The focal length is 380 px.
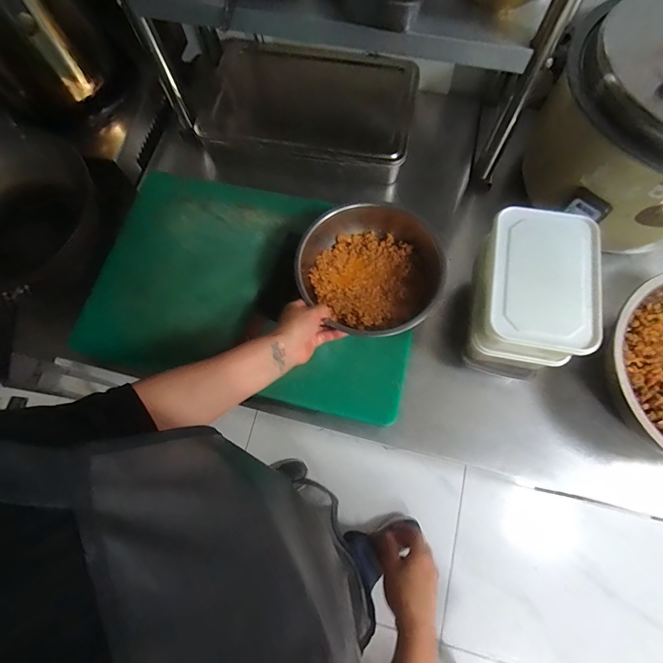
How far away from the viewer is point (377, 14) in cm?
53.7

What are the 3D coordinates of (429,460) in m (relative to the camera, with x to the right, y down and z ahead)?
(0.369, 0.484, 1.429)

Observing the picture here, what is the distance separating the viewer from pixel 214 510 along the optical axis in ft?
0.893

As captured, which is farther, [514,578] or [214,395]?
[514,578]

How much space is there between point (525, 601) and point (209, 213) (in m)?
1.710

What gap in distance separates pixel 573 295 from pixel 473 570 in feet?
4.728

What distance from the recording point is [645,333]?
25.40 inches

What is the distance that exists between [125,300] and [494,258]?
0.638 metres

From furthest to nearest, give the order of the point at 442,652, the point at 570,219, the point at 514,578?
the point at 514,578 → the point at 442,652 → the point at 570,219

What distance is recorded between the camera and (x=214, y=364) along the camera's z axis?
1.567 ft

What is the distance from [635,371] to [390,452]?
3.233 feet

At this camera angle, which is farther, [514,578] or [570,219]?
[514,578]

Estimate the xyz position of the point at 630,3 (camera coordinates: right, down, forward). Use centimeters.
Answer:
(44.3, -48.7, 56.4)

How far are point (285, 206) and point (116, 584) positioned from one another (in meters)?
0.687

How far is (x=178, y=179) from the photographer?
2.646ft

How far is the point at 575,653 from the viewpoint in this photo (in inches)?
50.23

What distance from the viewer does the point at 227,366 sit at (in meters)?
0.482

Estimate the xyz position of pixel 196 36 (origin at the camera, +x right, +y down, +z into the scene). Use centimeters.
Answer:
(-33.0, -72.0, 92.7)

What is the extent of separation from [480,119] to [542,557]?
1545 mm

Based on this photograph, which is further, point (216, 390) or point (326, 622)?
point (216, 390)

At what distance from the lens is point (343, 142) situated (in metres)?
0.874

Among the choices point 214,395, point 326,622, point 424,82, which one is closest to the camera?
point 326,622

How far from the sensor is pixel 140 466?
24.6cm
